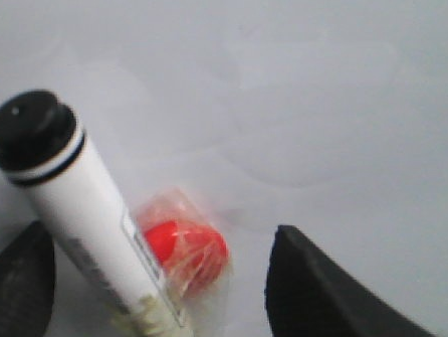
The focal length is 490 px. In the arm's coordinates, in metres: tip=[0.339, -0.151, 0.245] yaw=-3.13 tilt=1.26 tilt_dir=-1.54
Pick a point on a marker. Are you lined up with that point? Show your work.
Marker: pixel (87, 208)
Spot straight below the gripper: (162, 262)
Error right in the image ≈ -0.013 m
Error up in the image ≈ -0.010 m, after correcting for the viewing angle (in raw pixels, the point is above the landing spot)
Image right, in the arm's axes = (cos(yaw), sin(yaw)) = (cos(-3.13), sin(-3.13)) = (-1.000, -0.012)
Image up, in the arm's axes = (-sin(yaw), cos(yaw)) = (0.012, -1.000)
Move = error right × image right + error up × image up = -0.013 × (-1.000, -0.012) + (-0.010) × (0.012, -1.000) = (0.013, 0.010) m
Target = tip + move = (0.339, -0.151) + (0.013, 0.010) = (0.352, -0.141) m
Length of the move = √(0.013² + 0.010²) = 0.016 m
Lined up (within 0.02 m)? 0.016 < 0.02, so yes
